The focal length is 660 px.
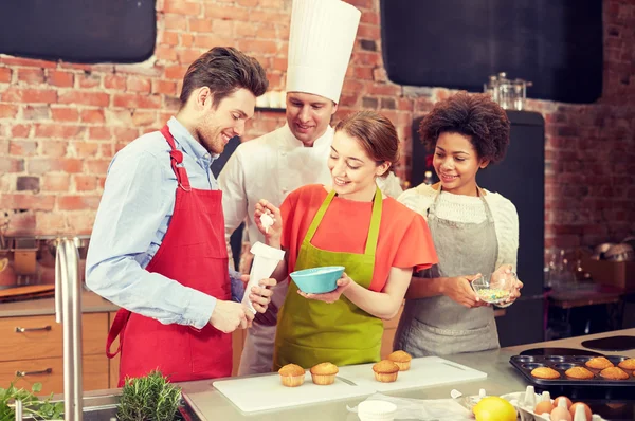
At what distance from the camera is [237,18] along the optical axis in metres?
3.80

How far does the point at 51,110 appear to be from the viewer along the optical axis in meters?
3.42

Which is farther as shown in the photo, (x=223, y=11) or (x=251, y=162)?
(x=223, y=11)

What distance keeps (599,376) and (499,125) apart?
92 cm

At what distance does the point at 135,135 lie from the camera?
3.57 m

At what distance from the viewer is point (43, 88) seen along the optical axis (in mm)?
3402

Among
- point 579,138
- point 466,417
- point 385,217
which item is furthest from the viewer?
point 579,138

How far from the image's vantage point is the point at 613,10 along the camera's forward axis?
4895mm

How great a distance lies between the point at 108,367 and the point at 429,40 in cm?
281

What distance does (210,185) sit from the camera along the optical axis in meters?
1.88

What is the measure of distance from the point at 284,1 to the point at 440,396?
9.69 feet

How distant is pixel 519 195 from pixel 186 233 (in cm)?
279

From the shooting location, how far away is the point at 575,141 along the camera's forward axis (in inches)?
190

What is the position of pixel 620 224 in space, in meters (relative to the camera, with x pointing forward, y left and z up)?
(4.98, -2.28, -0.11)

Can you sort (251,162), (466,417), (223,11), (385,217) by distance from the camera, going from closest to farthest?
(466,417) → (385,217) → (251,162) → (223,11)

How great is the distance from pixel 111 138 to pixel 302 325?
2042mm

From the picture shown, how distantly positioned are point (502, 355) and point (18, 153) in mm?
2614

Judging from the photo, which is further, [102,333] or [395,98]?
[395,98]

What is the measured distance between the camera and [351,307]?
1.90 m

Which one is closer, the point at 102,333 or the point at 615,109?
the point at 102,333

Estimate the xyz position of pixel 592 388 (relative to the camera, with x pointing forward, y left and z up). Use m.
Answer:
(1.52, -0.63, -0.41)

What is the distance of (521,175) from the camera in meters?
4.03

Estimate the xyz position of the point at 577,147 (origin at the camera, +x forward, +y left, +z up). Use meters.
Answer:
(4.83, -1.89, 0.46)
